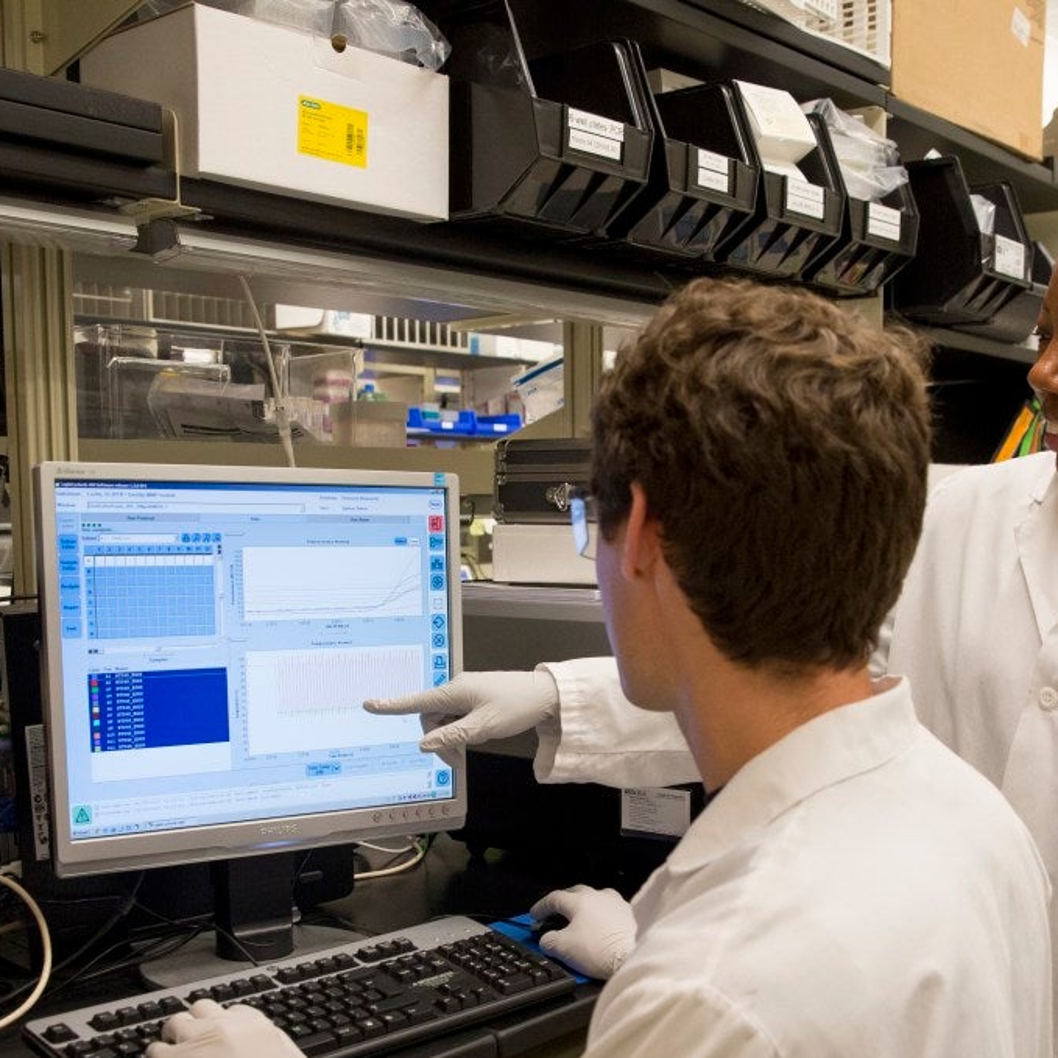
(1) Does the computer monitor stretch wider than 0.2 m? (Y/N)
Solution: Y.
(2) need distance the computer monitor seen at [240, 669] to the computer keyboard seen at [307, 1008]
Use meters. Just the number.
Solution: 0.33
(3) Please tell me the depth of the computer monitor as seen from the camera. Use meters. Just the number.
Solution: 1.53
